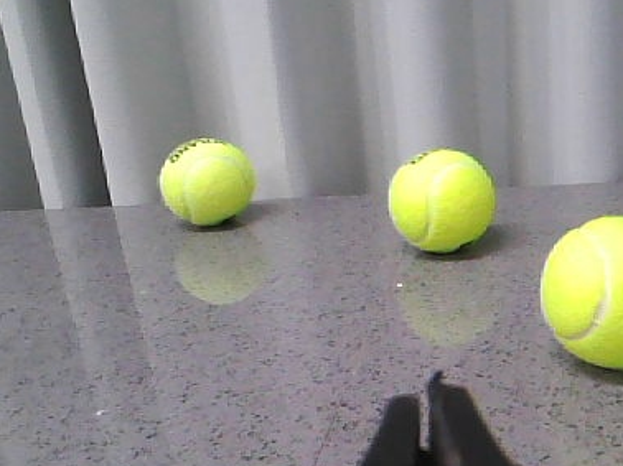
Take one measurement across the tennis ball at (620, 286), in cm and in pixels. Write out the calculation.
Real span ≈ 6.6 cm
Edges: (620, 216), (620, 368)
Apparent span = 368 - 216 = 152 px
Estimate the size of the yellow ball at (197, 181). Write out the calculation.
Real span ≈ 6.9 cm
Edges: (160, 181), (254, 181)
Apparent span = 254 - 160 = 94 px
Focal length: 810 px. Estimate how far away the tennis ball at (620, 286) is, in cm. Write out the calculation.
Distance = focal length * real span / apparent span = 810 * 6.6 / 152 = 35.2 cm
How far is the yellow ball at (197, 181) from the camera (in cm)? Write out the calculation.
Distance = focal length * real span / apparent span = 810 * 6.9 / 94 = 59.5 cm
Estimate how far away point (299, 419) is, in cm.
34.2
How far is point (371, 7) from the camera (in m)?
0.658
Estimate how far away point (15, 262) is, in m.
0.589
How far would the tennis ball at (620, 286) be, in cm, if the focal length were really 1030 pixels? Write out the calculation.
Distance = focal length * real span / apparent span = 1030 * 6.6 / 152 = 44.7 cm
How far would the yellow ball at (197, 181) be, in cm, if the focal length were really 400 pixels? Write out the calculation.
Distance = focal length * real span / apparent span = 400 * 6.9 / 94 = 29.4 cm
